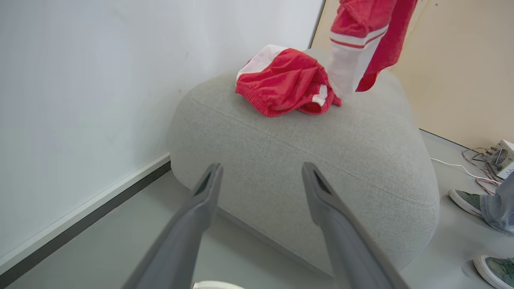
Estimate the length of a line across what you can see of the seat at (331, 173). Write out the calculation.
Physical span ≈ 54.7 cm
Endpoints: (174, 174), (435, 173)
Span in the image = √((435 − 174)² + (174 − 173)²) = 261 px
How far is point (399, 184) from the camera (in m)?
0.30
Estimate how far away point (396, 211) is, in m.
0.29
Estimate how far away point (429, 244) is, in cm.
62.4
